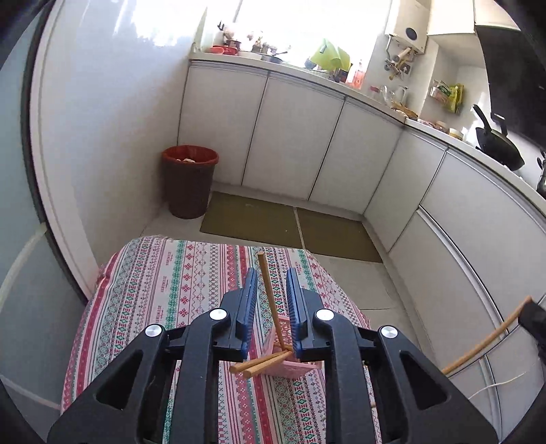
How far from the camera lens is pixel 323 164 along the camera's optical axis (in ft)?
3.691

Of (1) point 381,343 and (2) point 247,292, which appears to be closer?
(1) point 381,343

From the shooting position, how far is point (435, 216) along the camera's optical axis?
2.382 feet

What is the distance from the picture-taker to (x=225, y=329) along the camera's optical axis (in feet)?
0.256

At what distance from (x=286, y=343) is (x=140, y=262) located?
36.0cm

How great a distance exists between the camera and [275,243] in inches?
39.52

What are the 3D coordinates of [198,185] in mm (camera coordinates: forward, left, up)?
(892, 340, 166)

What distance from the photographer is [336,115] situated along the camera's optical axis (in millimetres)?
958

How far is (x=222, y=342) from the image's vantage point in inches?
2.80

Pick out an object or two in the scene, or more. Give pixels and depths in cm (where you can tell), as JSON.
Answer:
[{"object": "wooden chopstick", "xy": [271, 301]}, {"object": "patterned tablecloth", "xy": [163, 290], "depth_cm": 37.4}, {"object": "red-rimmed bin", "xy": [189, 180], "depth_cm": 85.1}, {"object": "pink utensil holder", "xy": [290, 367], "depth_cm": 24.8}]

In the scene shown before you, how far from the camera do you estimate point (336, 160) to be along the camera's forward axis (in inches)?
43.69

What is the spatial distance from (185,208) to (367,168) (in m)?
1.026

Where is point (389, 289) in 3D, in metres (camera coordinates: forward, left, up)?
(0.925, -0.593, -0.339)

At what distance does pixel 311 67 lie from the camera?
125.0 centimetres

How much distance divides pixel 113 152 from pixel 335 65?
131.3cm

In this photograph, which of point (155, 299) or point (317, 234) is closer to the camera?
point (155, 299)

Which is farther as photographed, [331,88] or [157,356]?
[331,88]

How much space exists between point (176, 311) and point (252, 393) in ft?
0.682
